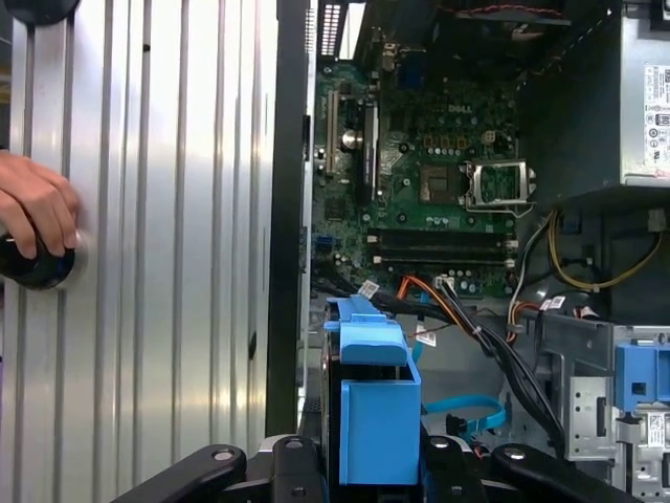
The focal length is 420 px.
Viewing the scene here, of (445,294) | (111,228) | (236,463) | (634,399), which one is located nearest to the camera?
(236,463)

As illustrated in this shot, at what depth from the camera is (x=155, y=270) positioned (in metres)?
0.44

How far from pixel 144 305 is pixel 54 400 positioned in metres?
0.13

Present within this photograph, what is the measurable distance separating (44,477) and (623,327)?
1.814 feet

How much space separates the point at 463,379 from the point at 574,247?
0.19 m

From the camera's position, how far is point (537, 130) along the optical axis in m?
0.42

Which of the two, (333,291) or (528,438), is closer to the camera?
(333,291)

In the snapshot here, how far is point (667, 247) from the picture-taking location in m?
0.38

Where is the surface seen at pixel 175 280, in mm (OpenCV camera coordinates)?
(-167, 25, 440)

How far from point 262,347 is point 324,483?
1.171 feet

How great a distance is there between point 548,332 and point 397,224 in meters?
0.18

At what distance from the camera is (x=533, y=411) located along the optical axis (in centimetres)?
33.6

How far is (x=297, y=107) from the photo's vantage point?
27.7cm

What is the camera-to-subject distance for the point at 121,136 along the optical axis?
441 mm

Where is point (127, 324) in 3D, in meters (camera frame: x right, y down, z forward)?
(-0.216, 0.072, 0.435)

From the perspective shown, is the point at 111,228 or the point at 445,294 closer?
the point at 445,294

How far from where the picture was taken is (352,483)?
105 millimetres

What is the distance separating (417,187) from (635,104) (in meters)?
0.20

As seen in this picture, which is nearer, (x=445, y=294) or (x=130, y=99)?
(x=445, y=294)

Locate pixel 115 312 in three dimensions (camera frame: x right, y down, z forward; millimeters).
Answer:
(-228, 59, 434)

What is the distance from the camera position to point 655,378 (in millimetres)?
293

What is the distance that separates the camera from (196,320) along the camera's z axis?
44.1 cm

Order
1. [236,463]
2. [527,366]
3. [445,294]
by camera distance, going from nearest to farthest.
1. [236,463]
2. [527,366]
3. [445,294]
